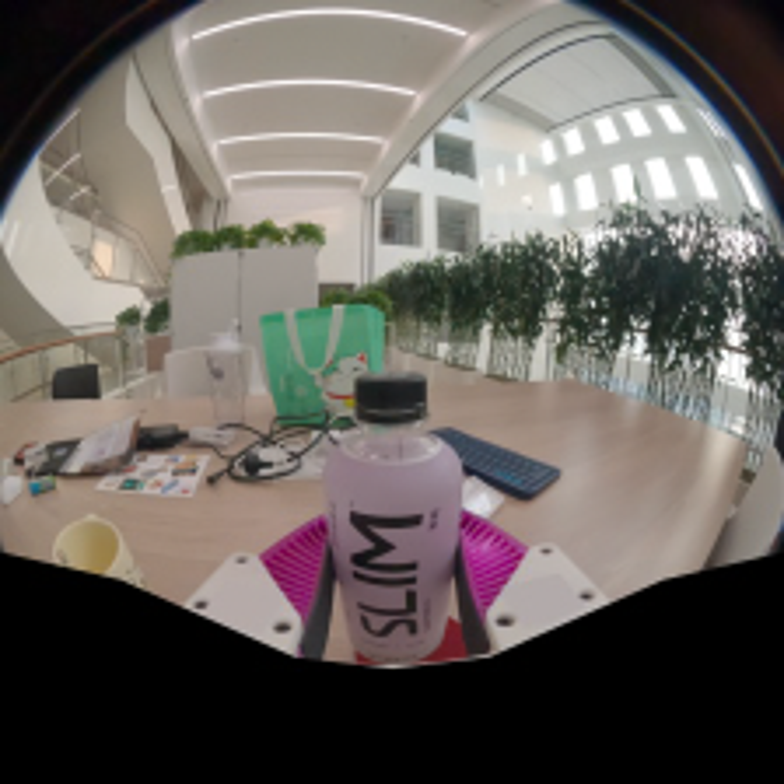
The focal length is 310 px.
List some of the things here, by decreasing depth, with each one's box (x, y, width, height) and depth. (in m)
1. green plant: [287, 220, 39, 25], 2.788 m
2. green plant: [245, 217, 42, 31], 2.652 m
3. green plant: [214, 224, 34, 24], 2.523 m
4. green plant: [144, 298, 28, 34], 2.453 m
5. green plant: [172, 231, 42, 28], 2.319 m
6. green plant: [553, 234, 42, 130], 2.227 m
7. white chair: [164, 346, 95, 53], 0.945 m
8. green tote bag: [259, 304, 126, 120], 0.624 m
9. black power adapter: [136, 424, 53, 28], 0.485 m
10. black cable: [206, 410, 140, 76], 0.437 m
11. dark blue keyboard: [430, 427, 130, 73], 0.431 m
12. sticker sheet: [98, 455, 112, 42], 0.370 m

